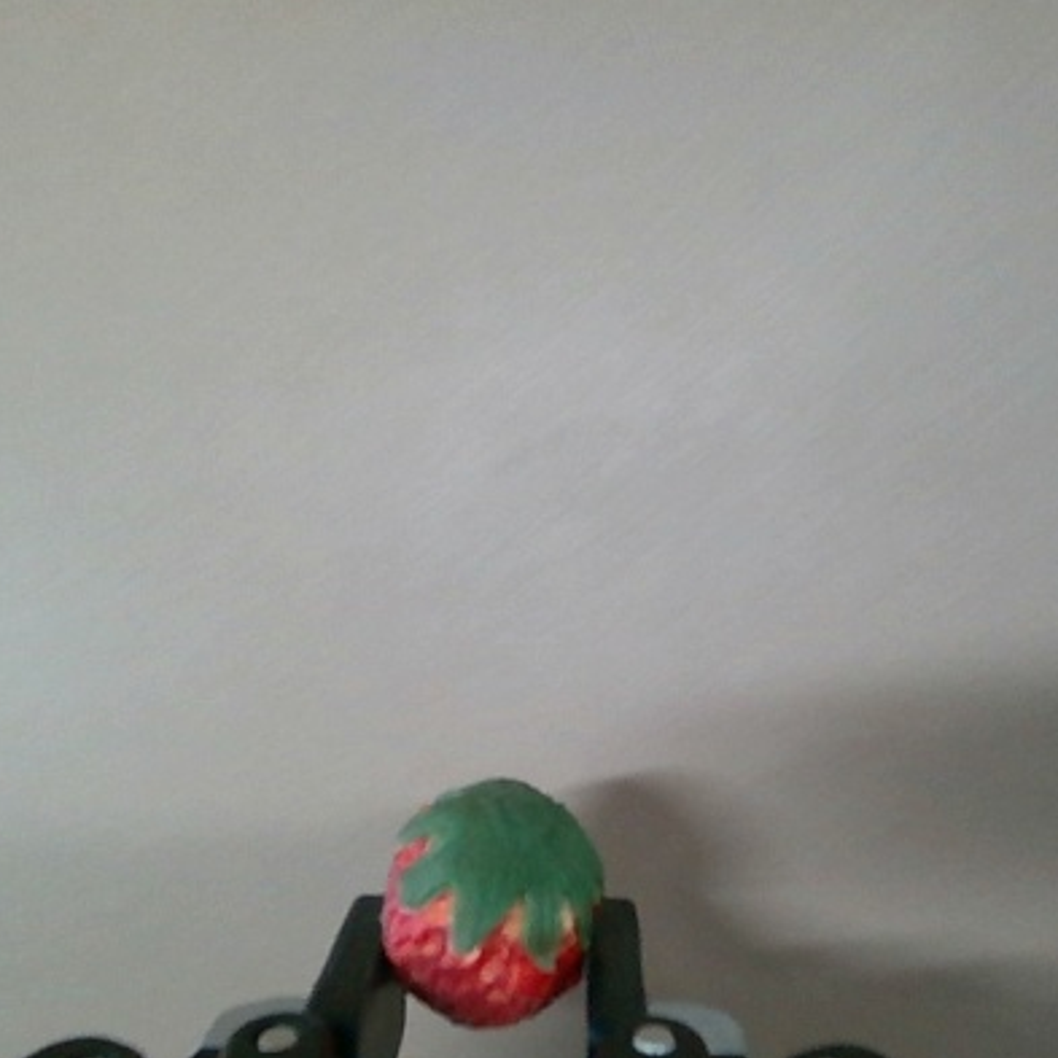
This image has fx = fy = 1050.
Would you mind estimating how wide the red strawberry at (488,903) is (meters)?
About 0.028m

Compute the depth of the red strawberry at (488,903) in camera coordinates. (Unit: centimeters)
About 13.6cm

